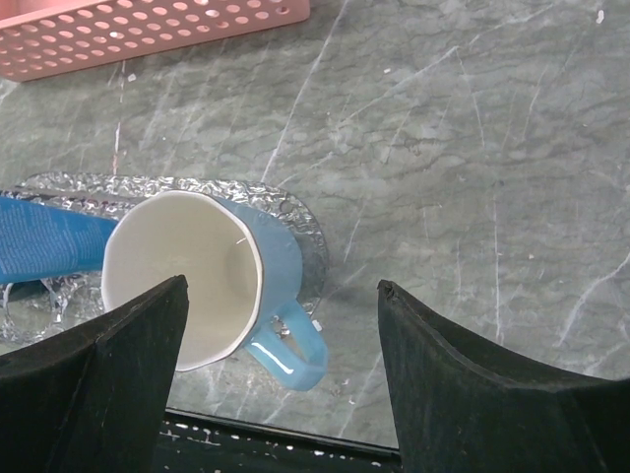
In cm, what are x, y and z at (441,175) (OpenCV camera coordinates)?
(8.2, -3.9, 28.1)

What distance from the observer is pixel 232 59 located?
0.32m

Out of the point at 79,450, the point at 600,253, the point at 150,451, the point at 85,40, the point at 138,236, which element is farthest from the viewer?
the point at 85,40

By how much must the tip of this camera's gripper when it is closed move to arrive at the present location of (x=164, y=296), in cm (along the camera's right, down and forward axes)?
(-3.1, -0.1, -2.6)

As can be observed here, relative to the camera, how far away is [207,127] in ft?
1.05

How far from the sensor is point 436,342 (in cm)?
9.0

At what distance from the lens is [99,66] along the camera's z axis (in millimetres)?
343

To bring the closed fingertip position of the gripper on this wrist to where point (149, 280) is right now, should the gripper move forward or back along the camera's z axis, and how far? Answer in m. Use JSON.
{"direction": "forward", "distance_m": 0.072}

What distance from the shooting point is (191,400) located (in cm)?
31.3

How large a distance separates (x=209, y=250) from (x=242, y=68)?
141 millimetres

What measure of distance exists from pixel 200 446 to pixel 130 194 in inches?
7.80

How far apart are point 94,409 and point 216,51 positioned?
299 millimetres

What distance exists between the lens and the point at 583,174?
26.4cm

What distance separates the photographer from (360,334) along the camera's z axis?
288 mm

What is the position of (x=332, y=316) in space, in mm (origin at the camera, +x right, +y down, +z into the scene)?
(11, 55, 292)

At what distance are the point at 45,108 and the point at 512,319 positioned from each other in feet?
1.30

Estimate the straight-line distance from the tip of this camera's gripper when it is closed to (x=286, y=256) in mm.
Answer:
94

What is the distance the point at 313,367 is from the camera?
19.5 cm

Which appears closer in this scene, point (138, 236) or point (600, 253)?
point (138, 236)

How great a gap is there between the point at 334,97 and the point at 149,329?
233 millimetres

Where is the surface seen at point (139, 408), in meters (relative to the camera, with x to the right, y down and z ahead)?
(-0.043, 0.042, 0.103)

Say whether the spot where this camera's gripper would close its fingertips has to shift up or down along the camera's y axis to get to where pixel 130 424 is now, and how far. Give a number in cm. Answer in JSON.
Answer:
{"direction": "down", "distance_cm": 2.6}

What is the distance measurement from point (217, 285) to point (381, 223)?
11.8 cm

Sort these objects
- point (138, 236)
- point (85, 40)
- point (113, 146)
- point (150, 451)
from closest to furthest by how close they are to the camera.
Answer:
point (150, 451) → point (138, 236) → point (85, 40) → point (113, 146)

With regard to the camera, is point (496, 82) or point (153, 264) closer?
point (153, 264)

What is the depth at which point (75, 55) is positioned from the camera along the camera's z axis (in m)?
0.32

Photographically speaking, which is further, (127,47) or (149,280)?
(127,47)
